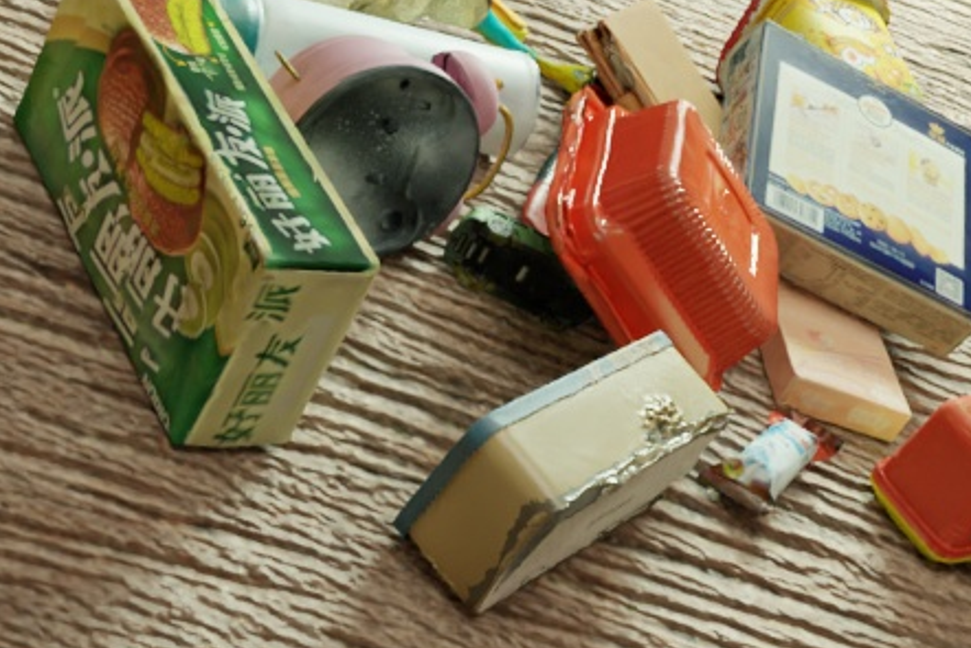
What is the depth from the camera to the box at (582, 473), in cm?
95.1
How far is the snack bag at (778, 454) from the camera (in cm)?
110.9
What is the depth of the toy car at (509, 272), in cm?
112.0
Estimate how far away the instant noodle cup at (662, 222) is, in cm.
112.7
